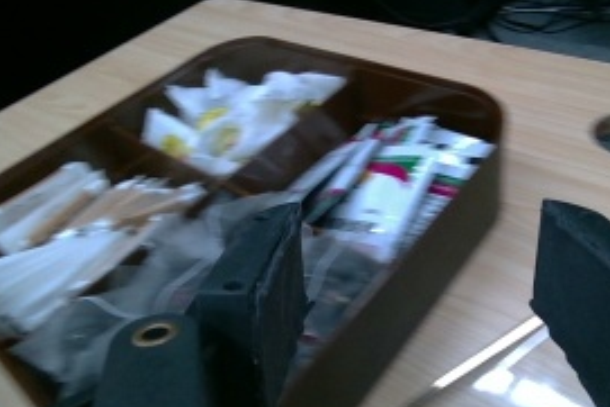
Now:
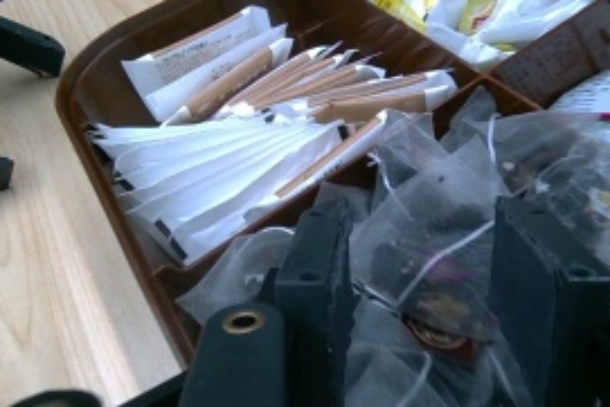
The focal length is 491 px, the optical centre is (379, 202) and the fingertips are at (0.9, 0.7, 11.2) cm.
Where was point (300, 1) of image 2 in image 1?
[115, 151]
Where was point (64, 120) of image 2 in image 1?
out of view
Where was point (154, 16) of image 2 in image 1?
[0, 180]
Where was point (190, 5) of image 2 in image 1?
[30, 167]
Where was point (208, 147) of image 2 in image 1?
[39, 260]
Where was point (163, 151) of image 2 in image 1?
[6, 270]
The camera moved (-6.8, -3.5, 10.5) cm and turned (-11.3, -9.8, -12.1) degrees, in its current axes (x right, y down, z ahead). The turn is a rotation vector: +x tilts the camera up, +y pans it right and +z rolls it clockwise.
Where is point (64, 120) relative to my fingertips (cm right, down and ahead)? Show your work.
Match in image 1: out of view, so can't triangulate
Depth by eye ≈ 17.1 cm
Right of the camera = (x - centre x) × depth / focal length = (64 - 379) × 17.1 / 491 = -11.0 cm
Down from the camera = (y - centre y) × depth / focal length = (120 - 202) × 17.1 / 491 = -2.9 cm
Offset = (right, down, depth) - fingertips = (-11.0, -2.9, 17.1) - (0.9, 0.7, 11.2) = (-11.9, -3.6, 5.9) cm
Between the fingers? no
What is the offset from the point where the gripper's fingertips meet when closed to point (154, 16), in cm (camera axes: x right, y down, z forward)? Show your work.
Match in image 1: (0, 180)
Lens distortion: small, but the parallax is too slight for a reliable depth
Depth by eye ≈ 21.0 cm
Right of the camera = (x - centre x) × depth / focal length = (154 - 379) × 21.0 / 491 = -9.6 cm
Down from the camera = (y - centre y) × depth / focal length = (16 - 202) × 21.0 / 491 = -8.0 cm
Offset = (right, down, depth) - fingertips = (-9.6, -8.0, 21.0) - (0.9, 0.7, 11.2) = (-10.5, -8.7, 9.8) cm
Between the fingers? no
